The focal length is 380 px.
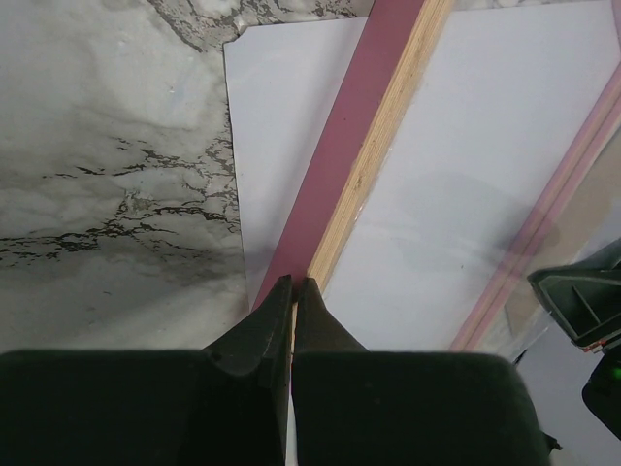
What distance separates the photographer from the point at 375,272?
22.7 centimetres

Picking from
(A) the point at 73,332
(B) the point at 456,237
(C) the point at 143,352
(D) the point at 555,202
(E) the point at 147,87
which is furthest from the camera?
(D) the point at 555,202

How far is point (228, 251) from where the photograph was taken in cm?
14.3

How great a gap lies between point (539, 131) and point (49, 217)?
31.4cm

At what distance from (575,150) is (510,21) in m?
0.231

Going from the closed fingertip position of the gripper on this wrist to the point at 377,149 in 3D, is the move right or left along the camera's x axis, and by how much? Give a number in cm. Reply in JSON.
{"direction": "right", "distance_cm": 3.0}

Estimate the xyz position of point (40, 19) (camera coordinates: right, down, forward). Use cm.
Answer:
(-5.7, -4.5, 7.8)

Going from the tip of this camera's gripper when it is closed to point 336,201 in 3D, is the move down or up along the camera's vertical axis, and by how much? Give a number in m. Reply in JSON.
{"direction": "up", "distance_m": 0.032}

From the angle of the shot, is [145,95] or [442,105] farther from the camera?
[442,105]

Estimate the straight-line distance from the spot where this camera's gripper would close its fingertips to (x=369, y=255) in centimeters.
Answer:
7.4

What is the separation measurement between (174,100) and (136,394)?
9.1 cm

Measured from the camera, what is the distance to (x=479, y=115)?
8.45 inches

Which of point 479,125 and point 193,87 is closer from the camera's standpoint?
point 193,87

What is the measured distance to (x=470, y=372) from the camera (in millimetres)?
32

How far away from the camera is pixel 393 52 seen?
125mm

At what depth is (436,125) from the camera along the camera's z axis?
192 millimetres

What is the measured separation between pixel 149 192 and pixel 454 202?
0.198 meters

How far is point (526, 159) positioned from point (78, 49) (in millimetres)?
306

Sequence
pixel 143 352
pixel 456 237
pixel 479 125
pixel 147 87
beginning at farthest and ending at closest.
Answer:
pixel 456 237, pixel 479 125, pixel 147 87, pixel 143 352

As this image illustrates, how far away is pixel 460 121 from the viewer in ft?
0.673

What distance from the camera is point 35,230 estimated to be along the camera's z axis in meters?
0.097

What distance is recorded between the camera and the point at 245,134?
0.404 ft

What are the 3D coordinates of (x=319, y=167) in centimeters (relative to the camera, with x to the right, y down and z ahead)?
(0.2, -2.6, 14.3)

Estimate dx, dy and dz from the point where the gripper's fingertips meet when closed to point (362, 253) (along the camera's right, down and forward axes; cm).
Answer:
(3.3, -1.0, 5.8)

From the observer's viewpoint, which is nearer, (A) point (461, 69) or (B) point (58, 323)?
(B) point (58, 323)

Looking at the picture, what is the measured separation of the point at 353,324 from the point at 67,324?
0.165 meters

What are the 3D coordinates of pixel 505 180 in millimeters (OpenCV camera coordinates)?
(145, -44, 287)
